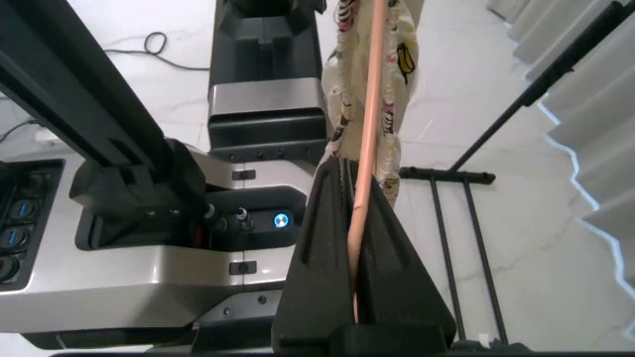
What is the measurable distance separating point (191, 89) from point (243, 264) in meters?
1.124

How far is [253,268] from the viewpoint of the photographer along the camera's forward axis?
32.3 centimetres

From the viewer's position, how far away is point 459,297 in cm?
106.6

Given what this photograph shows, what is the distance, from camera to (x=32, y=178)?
31.3 centimetres

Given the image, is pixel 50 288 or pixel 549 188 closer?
pixel 50 288

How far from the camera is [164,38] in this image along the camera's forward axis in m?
1.375

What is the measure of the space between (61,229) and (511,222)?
4.509ft

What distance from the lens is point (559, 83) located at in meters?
1.475

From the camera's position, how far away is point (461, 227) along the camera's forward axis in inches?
46.78

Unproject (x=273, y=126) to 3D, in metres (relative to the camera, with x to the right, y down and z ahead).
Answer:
(-0.053, -0.068, 0.402)

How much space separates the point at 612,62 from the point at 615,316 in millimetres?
963

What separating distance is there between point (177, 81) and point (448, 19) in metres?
1.493

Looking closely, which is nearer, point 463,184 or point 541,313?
point 541,313

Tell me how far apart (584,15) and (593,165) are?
0.639 metres

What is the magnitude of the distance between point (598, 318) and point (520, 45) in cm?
133.4

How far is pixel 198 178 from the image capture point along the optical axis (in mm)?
265

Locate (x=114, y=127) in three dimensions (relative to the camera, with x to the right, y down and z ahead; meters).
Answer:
(-0.115, -0.030, 0.180)

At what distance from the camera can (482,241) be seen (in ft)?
3.818

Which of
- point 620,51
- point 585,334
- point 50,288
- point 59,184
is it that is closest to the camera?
point 50,288

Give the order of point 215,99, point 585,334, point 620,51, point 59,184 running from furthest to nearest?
point 620,51
point 585,334
point 215,99
point 59,184

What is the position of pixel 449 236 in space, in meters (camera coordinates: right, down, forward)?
(0.494, 0.207, 1.165)

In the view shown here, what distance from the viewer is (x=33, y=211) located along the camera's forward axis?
0.297 meters

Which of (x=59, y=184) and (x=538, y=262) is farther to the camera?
(x=538, y=262)
